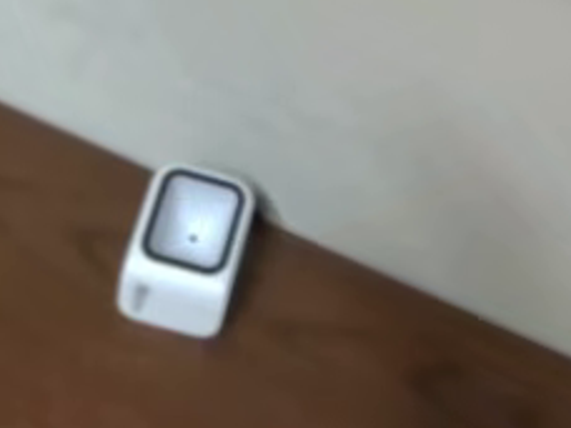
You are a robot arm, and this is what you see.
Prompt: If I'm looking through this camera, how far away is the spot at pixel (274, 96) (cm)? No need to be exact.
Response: 69 centimetres.

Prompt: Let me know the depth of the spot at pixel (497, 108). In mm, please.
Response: 608 millimetres.

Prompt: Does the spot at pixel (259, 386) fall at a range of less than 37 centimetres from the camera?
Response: Nope.

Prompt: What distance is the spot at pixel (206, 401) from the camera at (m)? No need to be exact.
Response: 0.67 metres.

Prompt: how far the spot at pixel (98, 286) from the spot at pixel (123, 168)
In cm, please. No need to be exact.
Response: 14 centimetres.

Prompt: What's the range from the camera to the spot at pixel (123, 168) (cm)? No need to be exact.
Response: 81 centimetres.

